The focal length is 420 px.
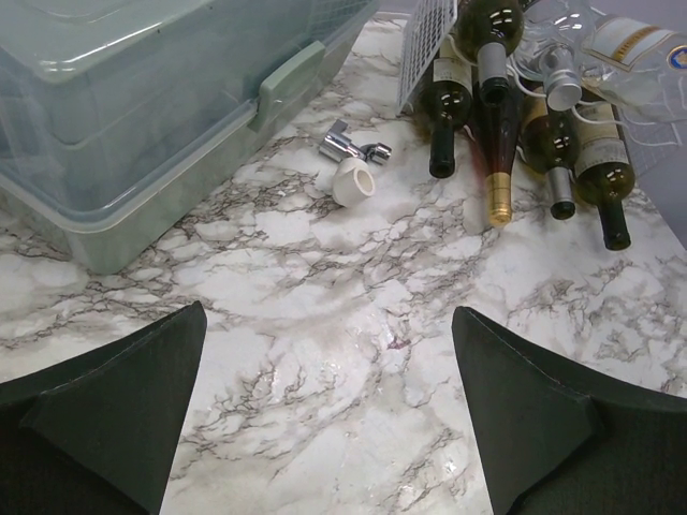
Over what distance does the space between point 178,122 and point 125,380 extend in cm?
22.0

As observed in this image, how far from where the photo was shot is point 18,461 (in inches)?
2.58

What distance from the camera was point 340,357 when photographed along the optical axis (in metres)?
0.392

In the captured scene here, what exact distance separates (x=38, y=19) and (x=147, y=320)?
22.5 cm

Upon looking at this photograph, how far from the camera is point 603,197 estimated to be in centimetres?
58.5

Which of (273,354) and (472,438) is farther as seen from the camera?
(472,438)

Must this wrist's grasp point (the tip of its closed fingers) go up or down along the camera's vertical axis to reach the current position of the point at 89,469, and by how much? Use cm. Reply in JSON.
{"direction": "down", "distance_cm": 2.3}

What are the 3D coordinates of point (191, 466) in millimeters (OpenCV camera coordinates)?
(-116, 152, 312)

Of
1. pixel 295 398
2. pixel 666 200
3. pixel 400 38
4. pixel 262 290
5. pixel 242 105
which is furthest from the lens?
pixel 666 200

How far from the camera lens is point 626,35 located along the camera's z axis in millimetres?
493

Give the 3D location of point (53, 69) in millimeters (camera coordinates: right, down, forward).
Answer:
(-129, -85, 183)

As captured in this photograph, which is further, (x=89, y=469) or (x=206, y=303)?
(x=206, y=303)

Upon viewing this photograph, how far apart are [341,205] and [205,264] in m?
0.165

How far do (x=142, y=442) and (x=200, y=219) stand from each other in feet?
1.066

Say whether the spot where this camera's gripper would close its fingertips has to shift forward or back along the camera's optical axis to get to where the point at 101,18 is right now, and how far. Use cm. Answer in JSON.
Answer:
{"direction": "forward", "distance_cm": 5.0}

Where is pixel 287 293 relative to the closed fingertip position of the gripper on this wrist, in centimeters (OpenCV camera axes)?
(-5.0, 1.0, 25.3)

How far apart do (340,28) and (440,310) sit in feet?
1.008

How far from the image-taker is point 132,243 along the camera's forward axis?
1.066 feet

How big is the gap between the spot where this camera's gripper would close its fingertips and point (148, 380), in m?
0.062

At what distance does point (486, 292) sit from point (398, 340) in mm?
138

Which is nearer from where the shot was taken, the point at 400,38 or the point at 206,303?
the point at 206,303

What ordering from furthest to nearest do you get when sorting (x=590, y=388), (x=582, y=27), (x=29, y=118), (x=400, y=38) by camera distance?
1. (x=400, y=38)
2. (x=582, y=27)
3. (x=29, y=118)
4. (x=590, y=388)

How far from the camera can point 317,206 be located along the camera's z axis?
0.459 meters

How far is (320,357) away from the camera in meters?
0.385

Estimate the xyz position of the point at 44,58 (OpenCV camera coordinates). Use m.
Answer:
(-0.132, -0.089, 0.182)

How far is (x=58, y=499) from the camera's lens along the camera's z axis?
0.248 feet

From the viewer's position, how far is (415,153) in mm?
554
